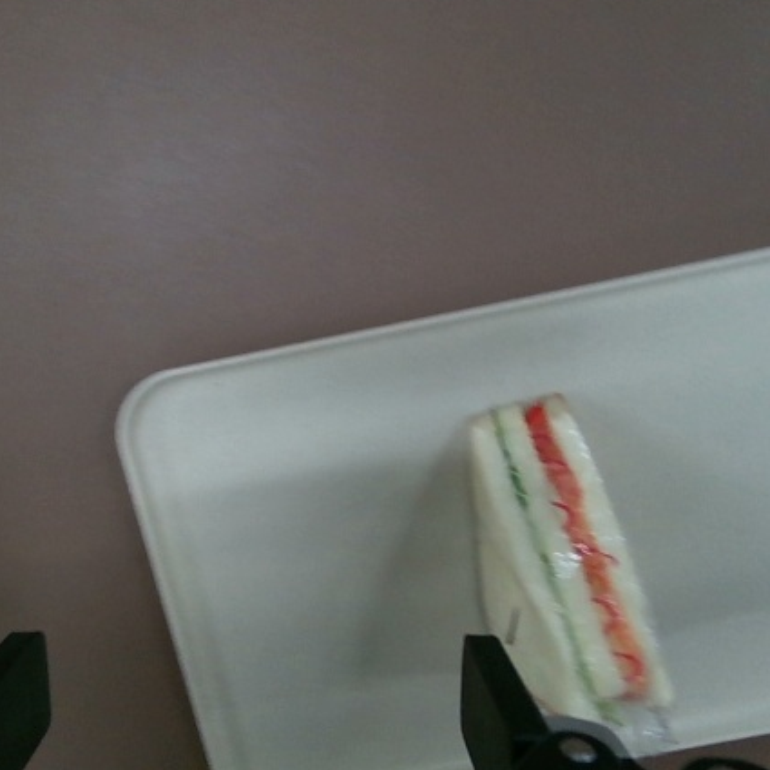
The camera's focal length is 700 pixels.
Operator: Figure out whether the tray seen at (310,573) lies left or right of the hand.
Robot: Right.
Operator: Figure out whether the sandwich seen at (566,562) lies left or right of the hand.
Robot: Right.
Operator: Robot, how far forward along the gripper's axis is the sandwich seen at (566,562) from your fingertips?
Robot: 5.1 in.
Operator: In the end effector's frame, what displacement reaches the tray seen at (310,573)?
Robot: Right: 0.5 in; down: 2.5 in; forward: 7.9 in.
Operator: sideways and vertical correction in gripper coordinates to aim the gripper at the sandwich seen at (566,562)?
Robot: Right: 4.7 in; down: 1.2 in.
